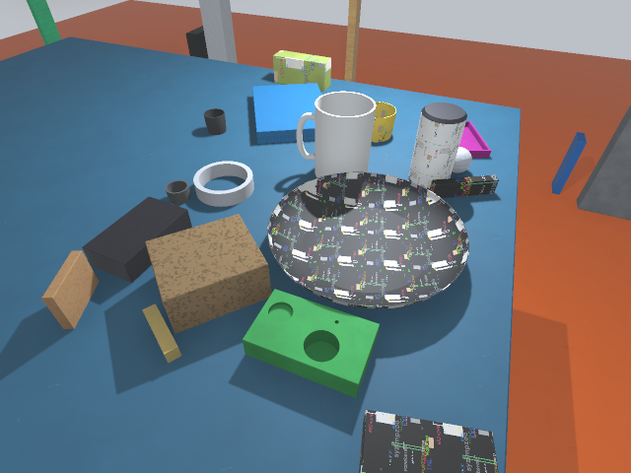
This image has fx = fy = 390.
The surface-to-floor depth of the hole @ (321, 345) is 21 millimetres.
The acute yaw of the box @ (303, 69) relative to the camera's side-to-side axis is 23°.
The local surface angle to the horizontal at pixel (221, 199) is 90°.
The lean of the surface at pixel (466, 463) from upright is 90°.
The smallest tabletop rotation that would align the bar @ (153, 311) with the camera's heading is 36°.
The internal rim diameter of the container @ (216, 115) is 36 millimetres.
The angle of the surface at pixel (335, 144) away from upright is 1°.
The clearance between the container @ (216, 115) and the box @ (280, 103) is 57 millimetres.
